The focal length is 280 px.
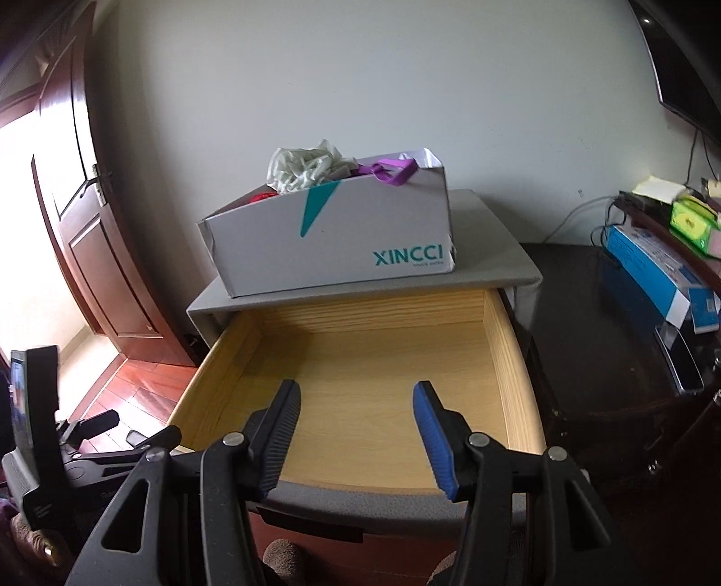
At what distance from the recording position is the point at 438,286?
27.3 cm

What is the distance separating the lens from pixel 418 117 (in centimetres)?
49.8

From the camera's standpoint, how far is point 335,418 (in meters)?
0.332

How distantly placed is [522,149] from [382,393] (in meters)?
0.593

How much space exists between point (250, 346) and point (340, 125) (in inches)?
20.99

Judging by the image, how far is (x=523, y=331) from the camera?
0.287m

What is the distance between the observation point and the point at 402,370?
0.364 metres

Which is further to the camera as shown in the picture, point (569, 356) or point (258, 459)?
point (569, 356)

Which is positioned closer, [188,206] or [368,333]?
[368,333]

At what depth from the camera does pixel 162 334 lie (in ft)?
3.468

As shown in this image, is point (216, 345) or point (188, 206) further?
point (188, 206)

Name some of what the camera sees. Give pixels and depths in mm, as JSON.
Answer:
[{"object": "box", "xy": [334, 238], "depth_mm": 278}, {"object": "drawer", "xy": [360, 356], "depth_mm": 405}, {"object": "purple garment", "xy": [391, 171], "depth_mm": 218}]

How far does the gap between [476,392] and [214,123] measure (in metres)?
0.908

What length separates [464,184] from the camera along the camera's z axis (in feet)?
1.829

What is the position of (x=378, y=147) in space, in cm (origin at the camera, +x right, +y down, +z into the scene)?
(5.0, -37.8, 56.2)

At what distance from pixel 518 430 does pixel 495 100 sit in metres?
0.629

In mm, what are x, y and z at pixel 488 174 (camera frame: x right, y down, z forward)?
(301, -309, 527)

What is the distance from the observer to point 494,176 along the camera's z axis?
52.4 centimetres
